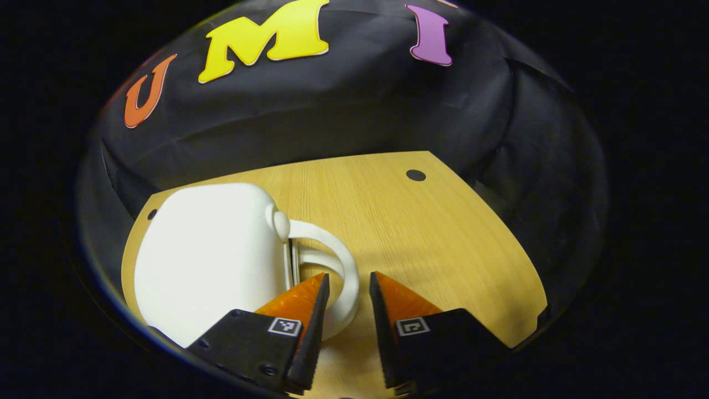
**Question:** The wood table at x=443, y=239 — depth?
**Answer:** About 11.2 inches.

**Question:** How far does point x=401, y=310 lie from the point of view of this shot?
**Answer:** The depth is 3.2 inches.

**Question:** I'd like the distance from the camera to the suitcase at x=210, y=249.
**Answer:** Estimated at 4.7 inches.

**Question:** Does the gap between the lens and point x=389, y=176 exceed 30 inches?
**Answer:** nope

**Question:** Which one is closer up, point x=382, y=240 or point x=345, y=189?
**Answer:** It's point x=382, y=240.

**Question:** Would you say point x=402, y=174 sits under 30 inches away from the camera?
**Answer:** yep

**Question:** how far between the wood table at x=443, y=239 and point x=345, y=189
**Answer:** Close to 9.4 inches.

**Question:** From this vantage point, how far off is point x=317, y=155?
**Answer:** That's 18.5 inches.

